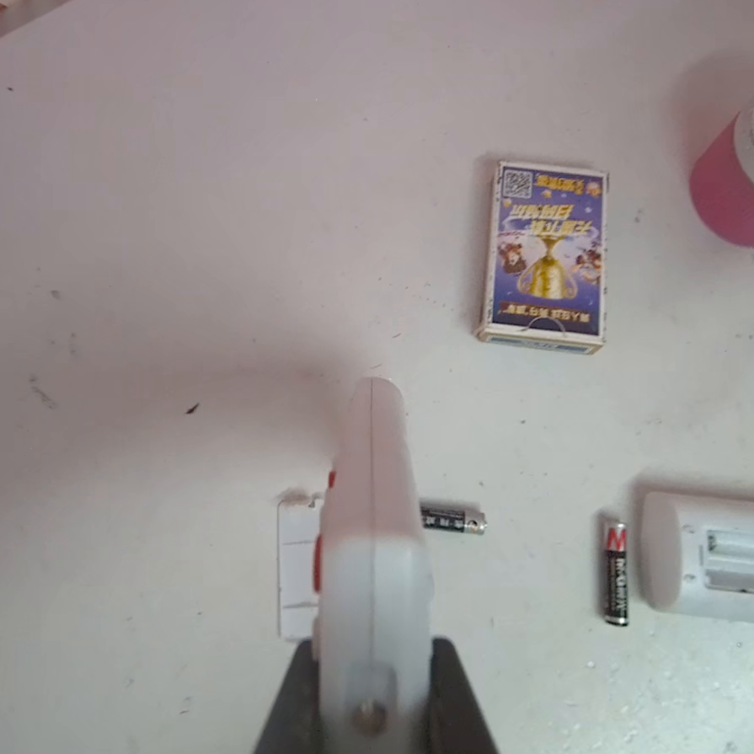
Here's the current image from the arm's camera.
1. If this photo were cropped to just its right half, would most of the small printed box located at (547, 240) survive the crop?
Yes.
2. If a printed copy of the photo were rotated by 180 degrees twice, where would the small printed box located at (547, 240) be, right or left?
Right.
